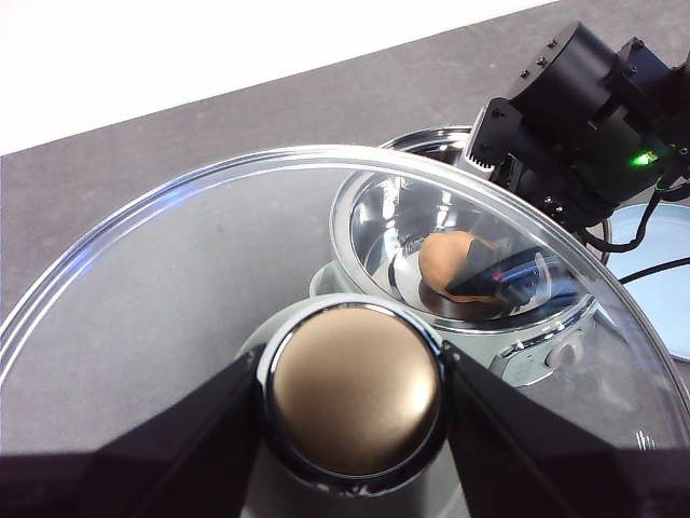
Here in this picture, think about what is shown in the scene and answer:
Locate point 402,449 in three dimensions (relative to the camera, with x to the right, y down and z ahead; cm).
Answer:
(1.0, 4.0, 10.2)

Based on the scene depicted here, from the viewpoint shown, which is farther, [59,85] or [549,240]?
[59,85]

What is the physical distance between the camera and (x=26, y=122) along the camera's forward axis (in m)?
0.727

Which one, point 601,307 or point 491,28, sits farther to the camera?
point 491,28

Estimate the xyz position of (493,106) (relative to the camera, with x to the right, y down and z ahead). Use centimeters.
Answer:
(9.1, -9.9, 31.7)

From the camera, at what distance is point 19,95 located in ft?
2.275

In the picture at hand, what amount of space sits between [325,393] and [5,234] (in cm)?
73.0

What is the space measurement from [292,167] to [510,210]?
86mm

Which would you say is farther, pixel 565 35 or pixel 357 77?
pixel 357 77

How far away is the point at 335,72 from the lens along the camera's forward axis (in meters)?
0.841

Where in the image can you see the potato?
(451, 259)

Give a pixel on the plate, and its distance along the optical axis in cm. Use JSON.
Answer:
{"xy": [674, 281], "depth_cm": 52.5}

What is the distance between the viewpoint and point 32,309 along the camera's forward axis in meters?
0.166

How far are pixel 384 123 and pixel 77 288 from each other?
62.2cm

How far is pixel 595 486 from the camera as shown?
0.064 meters

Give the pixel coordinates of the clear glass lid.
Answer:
(162, 281)

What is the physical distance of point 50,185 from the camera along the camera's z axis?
0.720 metres

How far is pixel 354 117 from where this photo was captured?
757 mm

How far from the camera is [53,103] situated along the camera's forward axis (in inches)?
28.38

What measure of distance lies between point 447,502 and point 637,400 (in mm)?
89
